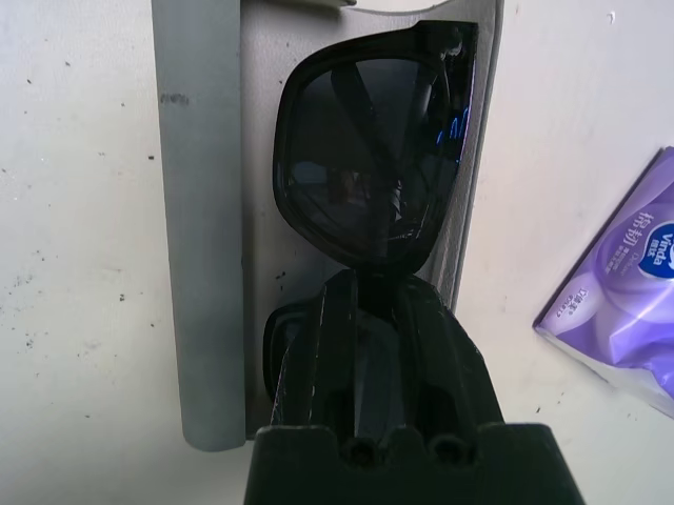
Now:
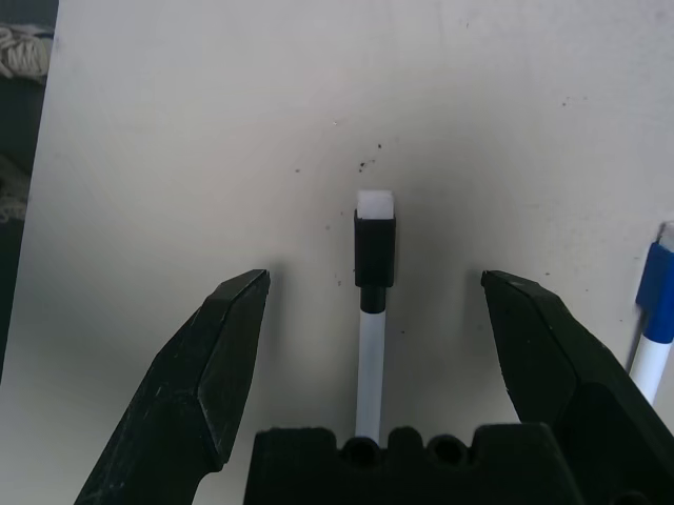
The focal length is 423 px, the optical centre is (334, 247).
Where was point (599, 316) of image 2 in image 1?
out of view
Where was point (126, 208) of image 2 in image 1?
out of view
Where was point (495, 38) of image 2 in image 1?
out of view
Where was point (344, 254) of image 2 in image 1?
out of view
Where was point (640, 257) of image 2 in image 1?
out of view
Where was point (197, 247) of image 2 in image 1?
out of view
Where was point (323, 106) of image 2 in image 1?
out of view
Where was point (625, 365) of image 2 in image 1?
out of view
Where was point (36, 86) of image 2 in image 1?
out of view
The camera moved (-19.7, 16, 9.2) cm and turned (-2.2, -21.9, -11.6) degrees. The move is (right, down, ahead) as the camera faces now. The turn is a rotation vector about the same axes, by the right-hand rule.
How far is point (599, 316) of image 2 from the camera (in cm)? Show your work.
In image 1: out of view, so can't triangulate
Estimated depth ≈ 15.7 cm
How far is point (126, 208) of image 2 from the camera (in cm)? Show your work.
In image 1: out of view, so can't triangulate
Estimated depth ≈ 14.7 cm
